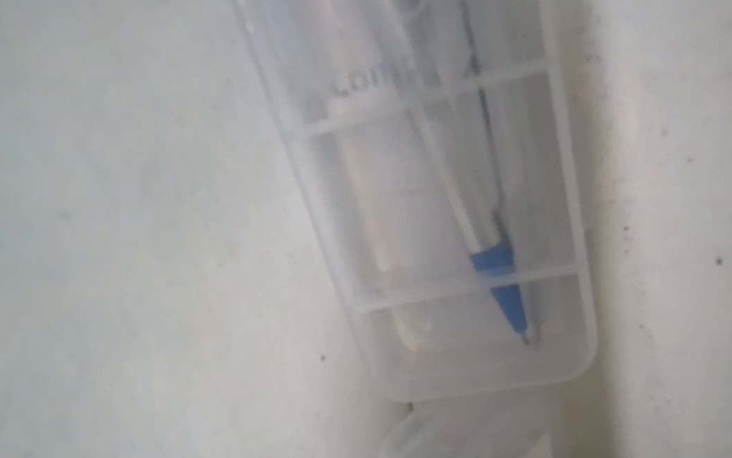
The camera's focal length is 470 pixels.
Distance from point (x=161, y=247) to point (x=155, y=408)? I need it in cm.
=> Approximately 2.4 cm
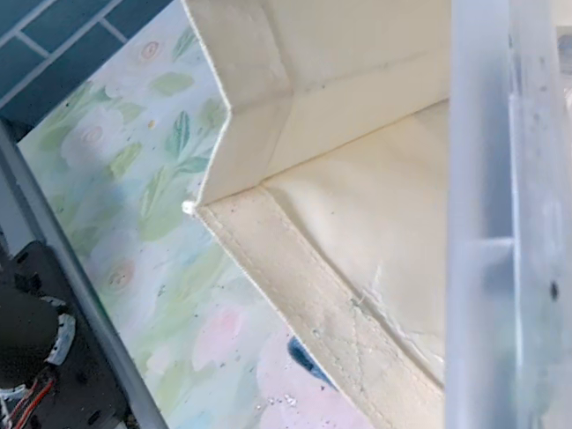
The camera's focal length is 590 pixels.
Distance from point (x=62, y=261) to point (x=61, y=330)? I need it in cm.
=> Approximately 8.4 cm
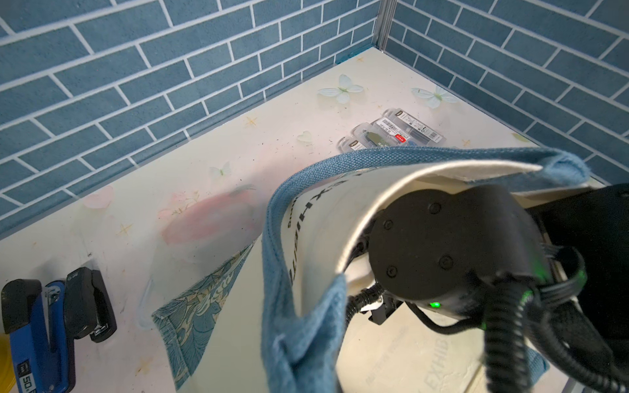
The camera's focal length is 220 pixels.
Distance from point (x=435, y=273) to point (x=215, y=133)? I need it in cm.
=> Approximately 52.1 cm
